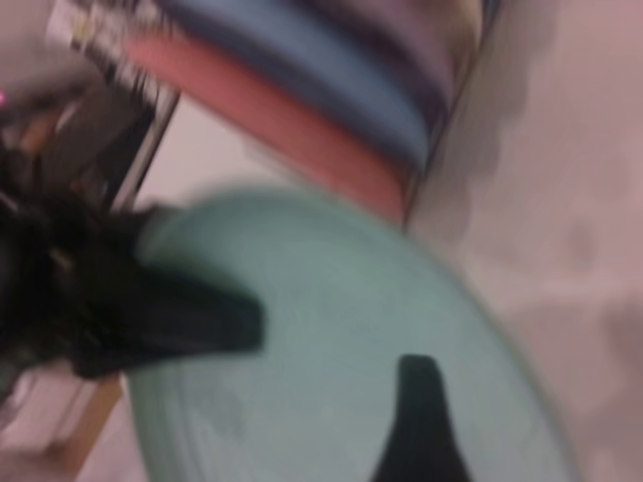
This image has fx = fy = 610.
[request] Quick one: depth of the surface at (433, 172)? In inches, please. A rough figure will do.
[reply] Roughly 17 inches.
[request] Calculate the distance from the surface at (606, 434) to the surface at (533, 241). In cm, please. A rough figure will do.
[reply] My estimate is 11 centimeters.
